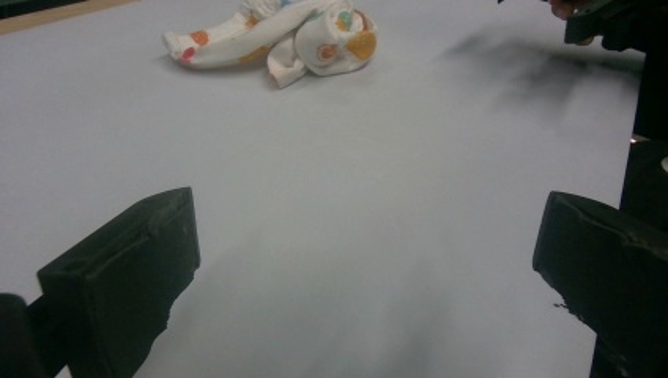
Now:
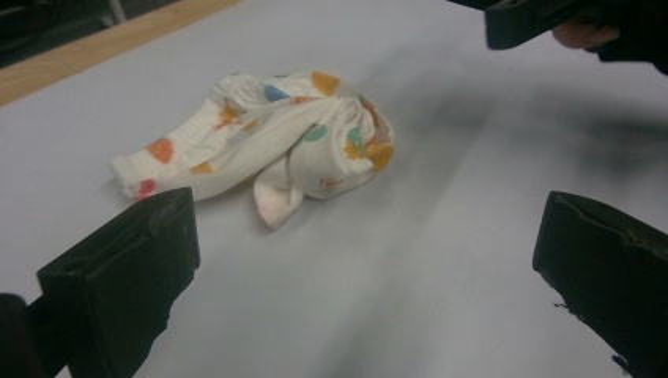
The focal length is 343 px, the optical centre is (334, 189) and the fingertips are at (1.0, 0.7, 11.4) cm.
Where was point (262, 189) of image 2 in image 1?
[273, 61]
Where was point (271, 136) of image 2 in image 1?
[283, 15]
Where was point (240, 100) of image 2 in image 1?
[262, 11]
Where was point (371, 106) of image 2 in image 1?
[361, 13]
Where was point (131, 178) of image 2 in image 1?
[177, 46]
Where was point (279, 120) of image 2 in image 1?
[289, 7]
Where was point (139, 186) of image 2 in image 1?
[182, 52]
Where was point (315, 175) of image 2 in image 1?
[314, 44]
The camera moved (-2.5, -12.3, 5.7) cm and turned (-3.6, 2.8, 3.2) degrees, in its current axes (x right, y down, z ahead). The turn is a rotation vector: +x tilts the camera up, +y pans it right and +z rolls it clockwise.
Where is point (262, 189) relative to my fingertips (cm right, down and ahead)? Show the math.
In image 1: (273, 61)
Lens distortion: small
Corrected for the turn = (273, 61) rotated by (3.6, -2.8, -3.2) degrees = (246, 39)
Disparity in y = 39 − 189 = -150 px
Pixels from centre = 39 − 189 = -150 px
Depth = (focal length × move down − pixels from centre × move ahead) / disparity = (343 × (-12.3) − (-150) × 5.7) / (-150) = (-4218.9 − (-855)) / (-150) = -3363.9 / (-150) = 22.4 cm
Right of the camera = (x − centre x) × depth / focal length = (262 − 334) × 22.4 / 343 = -4.7 cm
Down from the camera = (y − centre y) × depth / focal length = (189 − 189) × 22.4 / 343 = 0.0 cm
From the fingertips = (right, down, depth) − fingertips = (-4.7, 0.0, 22.4) − (1.0, 0.7, 11.4) = (-5.7, -0.7, 11.0) cm
Is that point where the fingertips would close? no
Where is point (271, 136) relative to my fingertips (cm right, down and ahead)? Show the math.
In image 1: (283, 15)
Lens distortion: small
Corrected for the turn = (283, 15) rotated by (3.6, -2.8, -3.2) degrees = (253, -11)
Disparity in y = -11 − 136 = -147 px
Pixels from centre = -11 − 189 = -200 px
Depth = (focal length × move down − pixels from centre × move ahead) / disparity = (343 × (-12.3) − (-200) × 5.7) / (-147) = (-4218.9 − (-1140)) / (-147) = -3078.9 / (-147) = 20.9 cm
Right of the camera = (x − centre x) × depth / focal length = (271 − 334) × 20.9 / 343 = -3.8 cm
Down from the camera = (y − centre y) × depth / focal length = (136 − 189) × 20.9 / 343 = -3.2 cm
From the fingertips = (right, down, depth) − fingertips = (-3.8, -3.2, 20.9) − (1.0, 0.7, 11.4) = (-4.8, -3.9, 9.5) cm
Is that point where the fingertips would close? no
